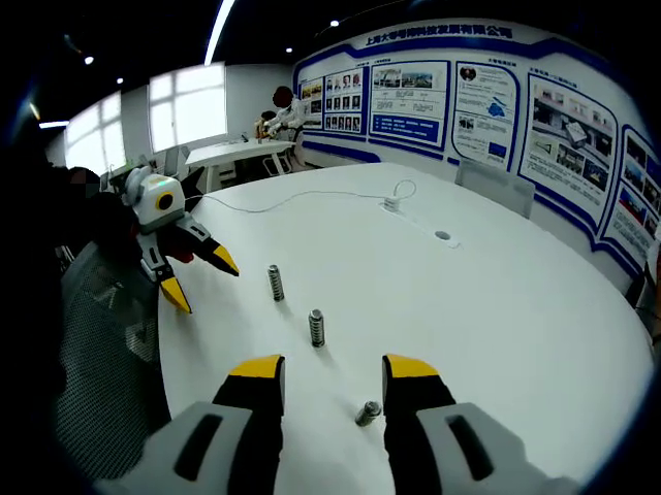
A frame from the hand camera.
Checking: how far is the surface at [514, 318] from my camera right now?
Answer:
around 263 millimeters
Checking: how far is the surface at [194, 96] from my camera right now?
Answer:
around 2633 millimeters
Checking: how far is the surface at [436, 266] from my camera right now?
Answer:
around 378 millimeters
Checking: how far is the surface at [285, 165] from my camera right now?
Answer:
around 2440 millimeters
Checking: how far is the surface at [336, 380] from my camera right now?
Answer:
around 210 millimeters
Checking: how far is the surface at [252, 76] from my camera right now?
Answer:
around 3043 millimeters
